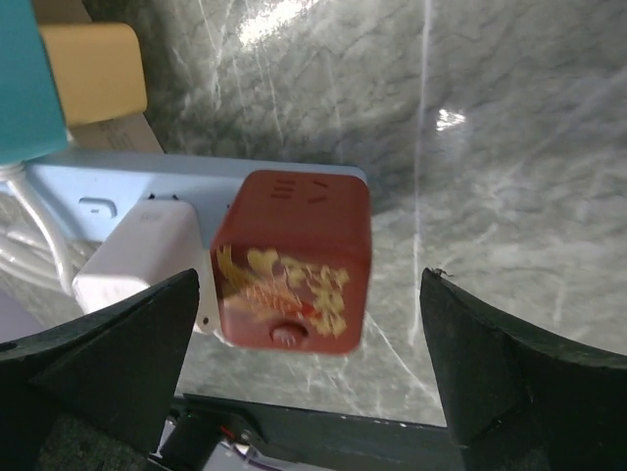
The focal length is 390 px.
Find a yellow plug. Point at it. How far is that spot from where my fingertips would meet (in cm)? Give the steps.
Where the fingertips would meet: at (307, 281), depth ≈ 14.9 cm
Yellow plug: at (94, 58), depth ≈ 17.1 cm
Forward = object depth − fingertip depth = 17.1 − 14.9 = 2.2 cm
Right of the fingertips ≈ -9.7 cm
Down from the fingertips ≈ -9.7 cm
Distance = √(forward² + right² + down²) = √(2.2² + (-9.7)² + (-9.7)²) = 13.9 cm
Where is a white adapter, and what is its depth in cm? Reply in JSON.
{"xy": [155, 242], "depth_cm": 15.8}
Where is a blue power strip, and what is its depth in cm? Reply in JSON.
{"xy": [88, 188], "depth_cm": 18.6}
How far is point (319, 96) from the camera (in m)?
0.185
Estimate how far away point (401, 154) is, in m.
0.187
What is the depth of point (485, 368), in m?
0.088
